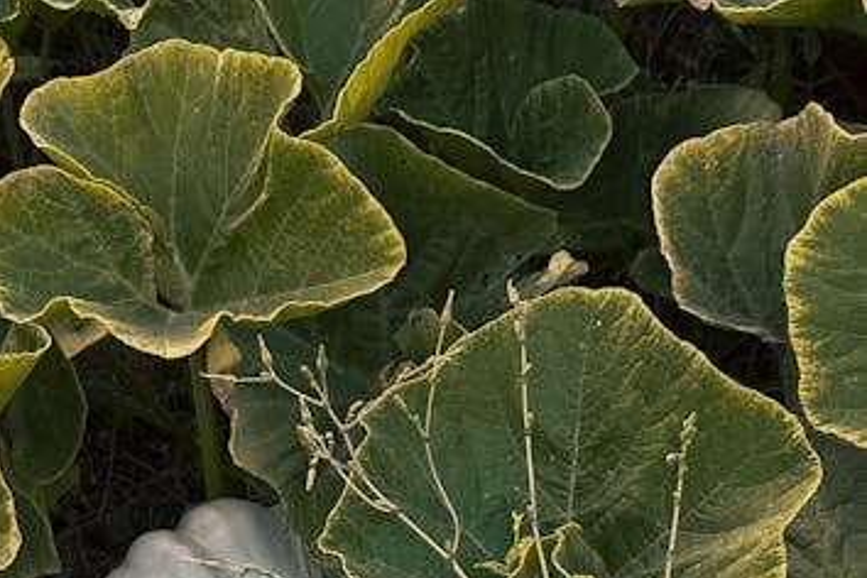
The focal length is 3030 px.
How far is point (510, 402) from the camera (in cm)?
187.4
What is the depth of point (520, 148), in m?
2.135
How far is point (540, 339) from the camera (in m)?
1.866
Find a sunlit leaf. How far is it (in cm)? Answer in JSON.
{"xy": [584, 437], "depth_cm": 187.6}
